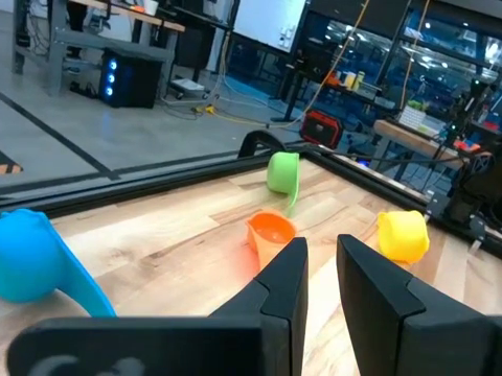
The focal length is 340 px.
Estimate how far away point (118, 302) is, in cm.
27.9
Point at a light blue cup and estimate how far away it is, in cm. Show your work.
Location: (27, 265)
Edge pixels: (9, 301), (71, 254)
Size in pixels = sqrt((71 - 9)^2 + (301 - 254)^2) = 78 px
Actual size ≈ 5.3 cm
Distance from the camera = focal length * actual size / size in pixels = 340 * 5.3 / 78 = 23.1 cm
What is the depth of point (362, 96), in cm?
355.9
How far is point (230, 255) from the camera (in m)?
0.39
